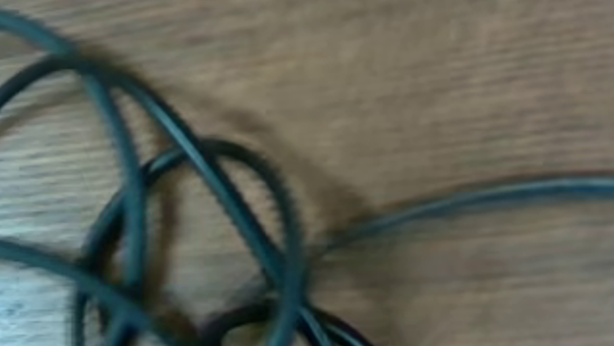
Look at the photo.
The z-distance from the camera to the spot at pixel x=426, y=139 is 0.114 metres.
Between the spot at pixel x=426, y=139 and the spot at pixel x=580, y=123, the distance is 0.024 metres.
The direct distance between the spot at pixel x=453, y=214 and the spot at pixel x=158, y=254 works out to 0.052 metres.
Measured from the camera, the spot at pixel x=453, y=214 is 0.110 metres away.
